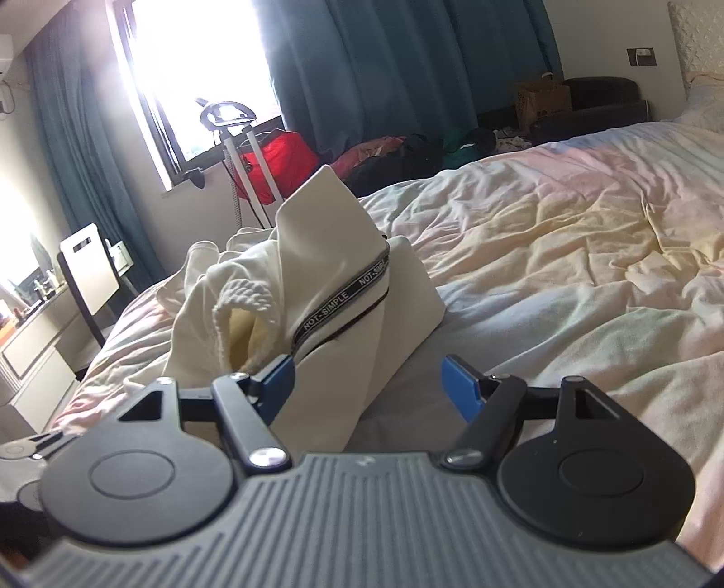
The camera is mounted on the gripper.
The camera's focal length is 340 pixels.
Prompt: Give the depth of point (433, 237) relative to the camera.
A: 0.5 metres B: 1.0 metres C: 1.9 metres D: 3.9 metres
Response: A: 0.5 metres

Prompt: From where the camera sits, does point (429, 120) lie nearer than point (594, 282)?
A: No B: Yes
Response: A: No

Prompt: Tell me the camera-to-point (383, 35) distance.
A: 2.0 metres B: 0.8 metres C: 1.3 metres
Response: C: 1.3 metres

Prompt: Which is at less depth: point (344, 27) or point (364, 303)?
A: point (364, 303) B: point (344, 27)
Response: A: point (364, 303)

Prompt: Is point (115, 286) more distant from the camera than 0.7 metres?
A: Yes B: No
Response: A: Yes

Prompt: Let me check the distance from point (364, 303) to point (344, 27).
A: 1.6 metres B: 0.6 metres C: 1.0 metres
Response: A: 1.6 metres

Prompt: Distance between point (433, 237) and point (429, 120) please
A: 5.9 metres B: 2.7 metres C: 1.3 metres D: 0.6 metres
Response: C: 1.3 metres

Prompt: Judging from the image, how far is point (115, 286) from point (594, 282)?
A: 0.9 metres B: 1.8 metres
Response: B: 1.8 metres

